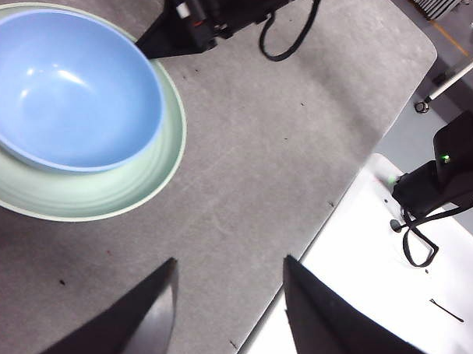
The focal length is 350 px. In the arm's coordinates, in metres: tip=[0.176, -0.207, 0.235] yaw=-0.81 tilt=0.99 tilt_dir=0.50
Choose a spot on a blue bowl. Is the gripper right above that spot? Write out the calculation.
Blue bowl: at (62, 89)
Where the gripper would land: (139, 353)
Error right in the image ≈ -0.106 m
Error up in the image ≈ 0.210 m
Image right, in the arm's axes = (cos(yaw), sin(yaw)) = (cos(-0.81), sin(-0.81)) = (0.689, -0.724)
Image up, in the arm's axes = (-sin(yaw), cos(yaw)) = (0.724, 0.689)
Move = error right * image right + error up * image up = -0.106 * (0.689, -0.724) + 0.210 * (0.724, 0.689) = (0.079, 0.221) m
Target = tip + move = (0.176, -0.207) + (0.079, 0.221) = (0.255, 0.014) m
Length of the move = sqrt(0.079^2 + 0.221^2) = 0.235 m
Lined up (within 0.02 m)? 0.235 >= 0.02, so no
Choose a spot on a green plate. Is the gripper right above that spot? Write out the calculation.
Green plate: at (78, 194)
Where the gripper would land: (139, 353)
Error right in the image ≈ -0.072 m
Error up in the image ≈ 0.117 m
Image right, in the arm's axes = (cos(yaw), sin(yaw)) = (cos(-0.81), sin(-0.81)) = (0.689, -0.724)
Image up, in the arm's axes = (-sin(yaw), cos(yaw)) = (0.724, 0.689)
Move = error right * image right + error up * image up = -0.072 * (0.689, -0.724) + 0.117 * (0.724, 0.689) = (0.035, 0.133) m
Target = tip + move = (0.176, -0.207) + (0.035, 0.133) = (0.211, -0.074) m
Length of the move = sqrt(0.035^2 + 0.133^2) = 0.138 m
Lined up (within 0.02 m)? 0.138 >= 0.02, so no
